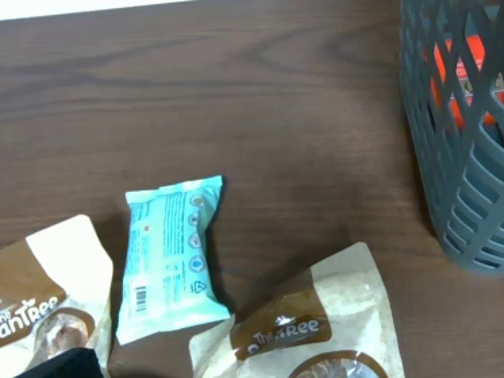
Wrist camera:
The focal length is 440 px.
Q: When passing the teal packet @ x=168, y=297 over to the tan PanTree pouch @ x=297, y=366, does the object travel rightward in the photo?
A: Yes.
Q: Scanning upward from the bottom edge of the image, which of the tan PanTree pouch or the teal packet @ x=168, y=297 do you hit last?
A: The teal packet.
Q: Were this image turned on its side clockwise, would the tan PanTree pouch be shown above or below the teal packet @ x=168, y=297?
A: Below.
Q: If a gradient fades the image to black at its top edge, which of the teal packet @ x=168, y=297 or the tan PanTree pouch would be dimmed more?
A: The teal packet.
